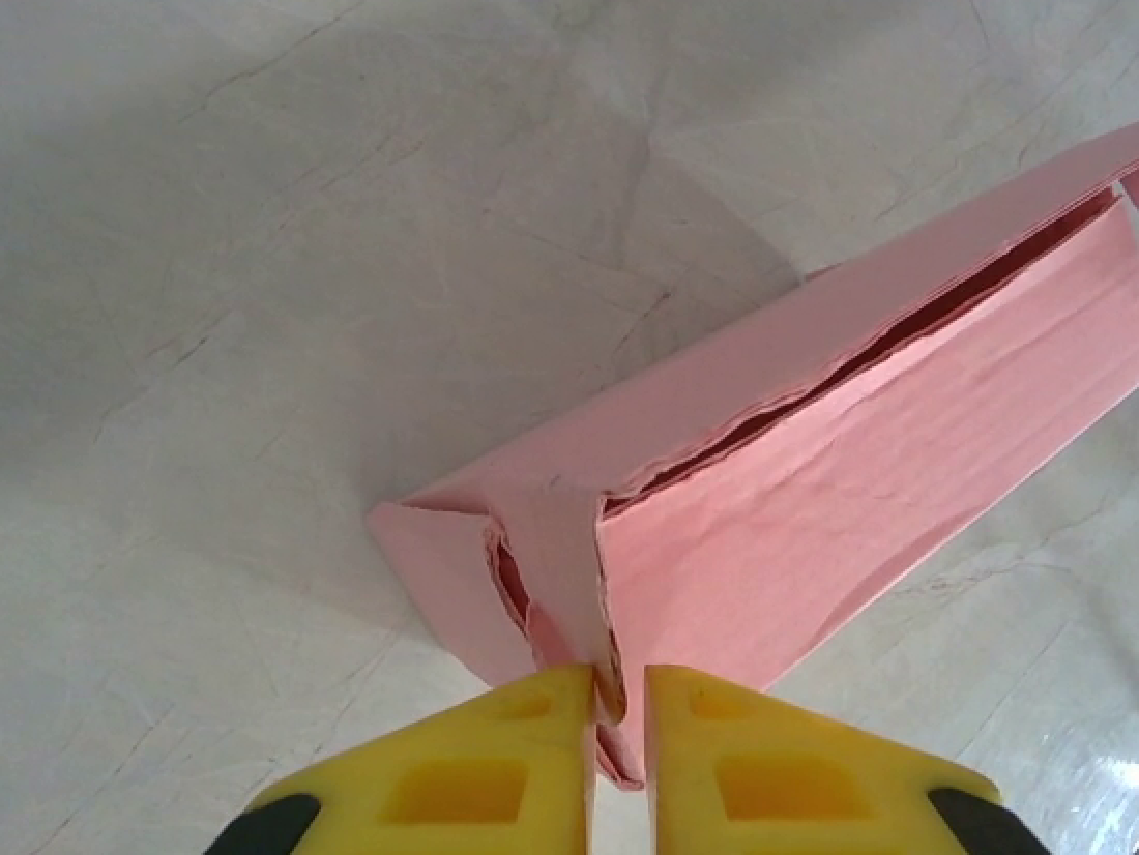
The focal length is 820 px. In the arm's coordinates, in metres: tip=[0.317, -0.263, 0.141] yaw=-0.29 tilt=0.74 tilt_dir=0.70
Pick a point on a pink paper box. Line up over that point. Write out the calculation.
Pink paper box: at (705, 518)
Spot straight below the gripper: (415, 617)
Offset right in the picture: about 0.019 m
Offset up in the picture: about 0.021 m
Picture right, in the arm's axes = (cos(yaw), sin(yaw)) = (cos(-0.29), sin(-0.29)) = (0.958, -0.286)
Picture up, in the arm's axes = (-sin(yaw), cos(yaw)) = (0.286, 0.958)
Move = offset right * picture right + offset up * picture up = 0.019 * (0.958, -0.286) + 0.021 * (0.286, 0.958) = (0.024, 0.015) m
Goal = tip + move = (0.317, -0.263) + (0.024, 0.015) = (0.341, -0.248) m
Distance to move = sqrt(0.024^2 + 0.015^2) = 0.028 m
Lined up before the move (within 0.02 m)? 0.028 >= 0.02, so no
